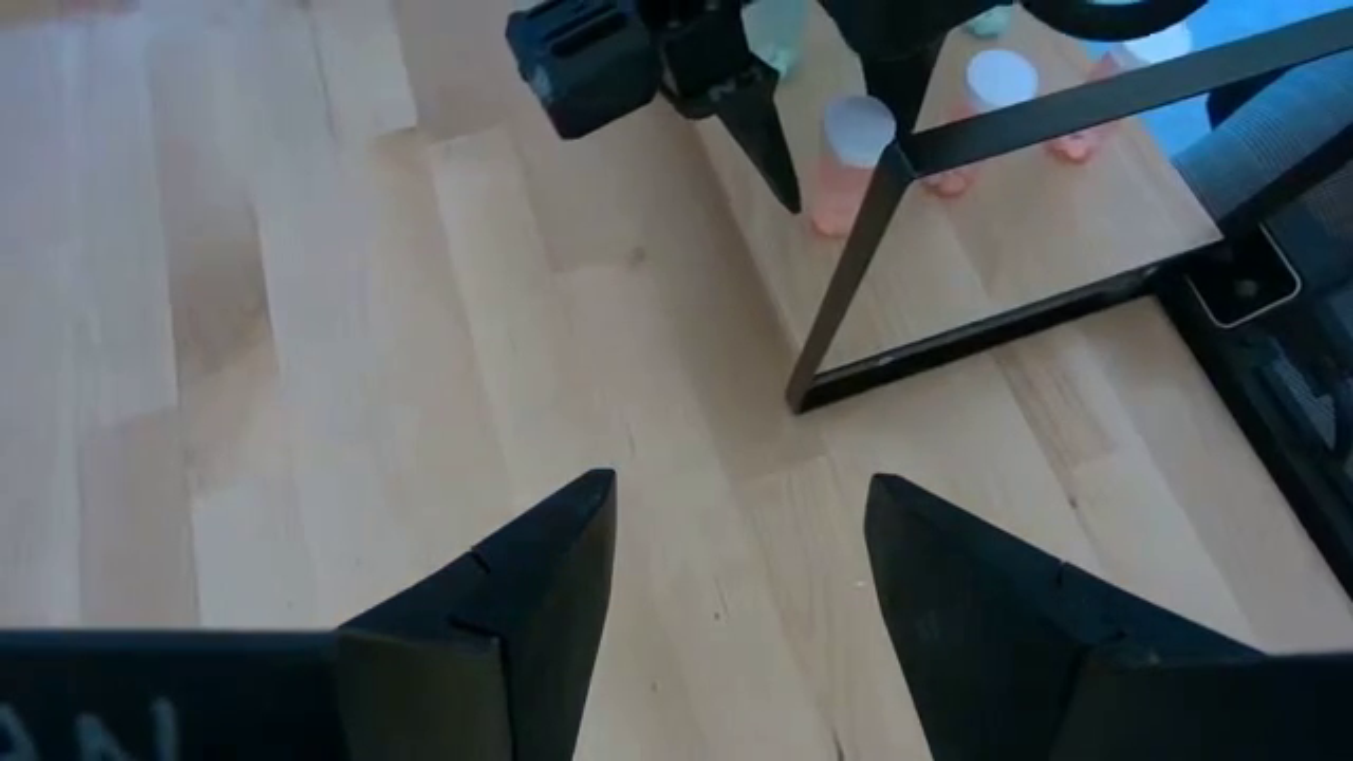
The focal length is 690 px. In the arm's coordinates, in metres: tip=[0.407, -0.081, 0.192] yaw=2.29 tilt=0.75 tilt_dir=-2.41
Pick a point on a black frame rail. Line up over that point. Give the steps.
Black frame rail: at (941, 149)
Going straight down, the gripper lands at: (715, 611)
Gap right in the image ≈ 0.048 m
Gap up in the image ≈ 0.084 m
Image right, in the arm's axes = (cos(yaw), sin(yaw)) = (cos(2.29), sin(2.29)) = (-0.659, 0.752)
Image up, in the arm's axes = (-sin(yaw), cos(yaw)) = (-0.752, -0.659)
Move = gap right × image right + gap up × image up = 0.048 × (-0.659, 0.752) + 0.084 × (-0.752, -0.659) = (-0.095, -0.019) m
Goal = tip + move = (0.407, -0.081) + (-0.095, -0.019) = (0.312, -0.100) m
Length of the move = √((-0.095)² + (-0.019)²) = 0.097 m
Lined up already (within 0.02 m)? 0.097 ≥ 0.02, so no
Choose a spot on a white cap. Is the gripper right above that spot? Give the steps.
White cap: at (857, 119)
Going straight down, the gripper lands at: (715, 611)
Gap right in the image ≈ 0.051 m
Gap up in the image ≈ 0.157 m
Image right, in the arm's axes = (cos(yaw), sin(yaw)) = (cos(2.29), sin(2.29)) = (-0.659, 0.752)
Image up, in the arm's axes = (-sin(yaw), cos(yaw)) = (-0.752, -0.659)
Move = gap right × image right + gap up × image up = 0.051 × (-0.659, 0.752) + 0.157 × (-0.752, -0.659) = (-0.152, -0.065) m
Goal = tip + move = (0.407, -0.081) + (-0.152, -0.065) = (0.255, -0.146) m
Length of the move = √((-0.152)² + (-0.065)²) = 0.165 m
Lined up (within 0.02 m)? 0.165 ≥ 0.02, so no
